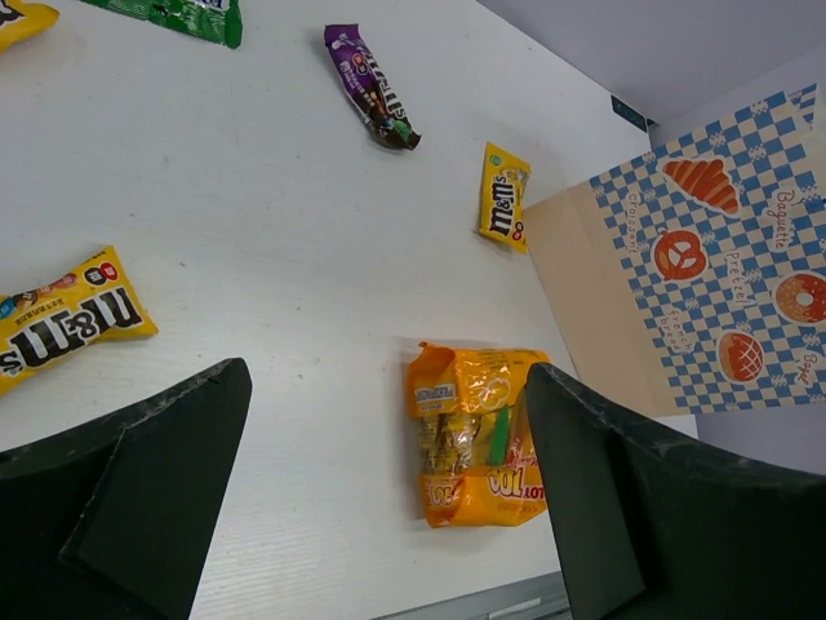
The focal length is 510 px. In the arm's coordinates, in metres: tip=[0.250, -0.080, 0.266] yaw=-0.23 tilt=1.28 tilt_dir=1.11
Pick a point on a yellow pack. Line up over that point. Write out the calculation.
Yellow pack: pixel (480, 478)
Going straight down, the gripper lands at: (168, 432)
Error right in the image: about 0.238 m
Error up in the image: about -0.028 m
Image right, in the arm's axes = (cos(yaw), sin(yaw)) = (cos(-0.23), sin(-0.23)) = (0.974, -0.228)
Image up, in the arm's axes = (-sin(yaw), cos(yaw)) = (0.228, 0.974)
Move = error right * image right + error up * image up = 0.238 * (0.974, -0.228) + (-0.028) * (0.228, 0.974) = (0.225, -0.082) m
New position = tip + move = (0.250, -0.080) + (0.225, -0.082) = (0.475, -0.162) m
Length of the move = sqrt(0.225^2 + (-0.082)^2) = 0.239 m
Lined up to begin with (within 0.02 m)? 0.239 >= 0.02, so no
